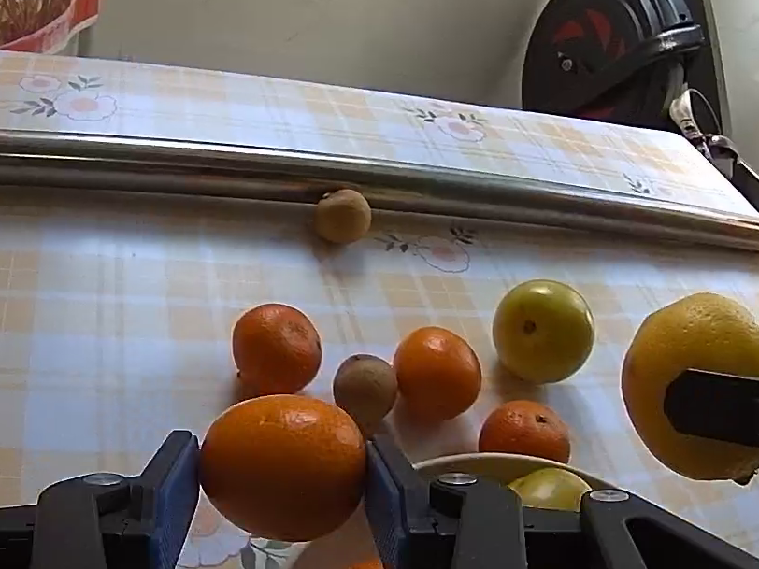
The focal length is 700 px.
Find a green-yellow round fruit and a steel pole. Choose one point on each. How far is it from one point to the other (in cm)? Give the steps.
Green-yellow round fruit: at (543, 330), depth ≈ 28.9 cm
Steel pole: at (10, 157), depth ≈ 31.6 cm
Offset across the image ≈ 25.7 cm
Depth offset = 31.6 - 28.9 = 2.7 cm
Total distance = sqrt(offset across the image^2 + depth offset^2) = sqrt(25.7^2 + 2.7^2) = 25.8 cm
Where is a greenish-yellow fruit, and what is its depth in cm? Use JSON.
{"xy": [550, 486], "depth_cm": 20.9}
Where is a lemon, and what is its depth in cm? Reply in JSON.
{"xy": [696, 334], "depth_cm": 18.2}
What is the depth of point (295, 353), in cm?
25.8
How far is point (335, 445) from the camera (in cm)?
13.7
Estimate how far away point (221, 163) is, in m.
0.344
